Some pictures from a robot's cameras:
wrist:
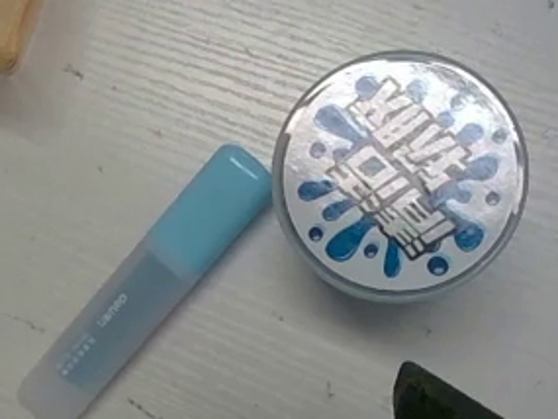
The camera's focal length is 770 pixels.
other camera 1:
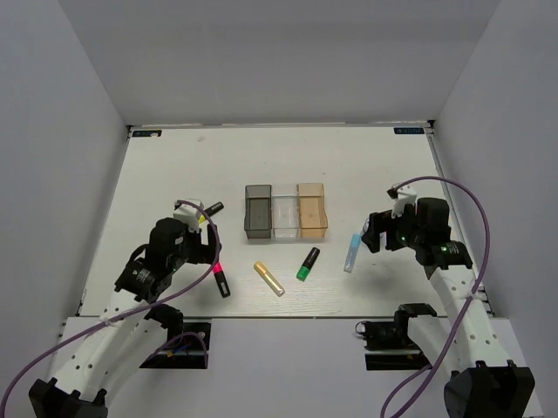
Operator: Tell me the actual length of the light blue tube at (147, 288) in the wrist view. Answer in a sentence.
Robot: The longest visible dimension of the light blue tube at (147, 288) in the wrist view is 4.7 inches.
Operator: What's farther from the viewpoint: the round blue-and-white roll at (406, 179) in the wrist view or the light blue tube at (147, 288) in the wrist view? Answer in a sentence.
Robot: Given the round blue-and-white roll at (406, 179) in the wrist view and the light blue tube at (147, 288) in the wrist view, the farther one from the lens is the light blue tube.
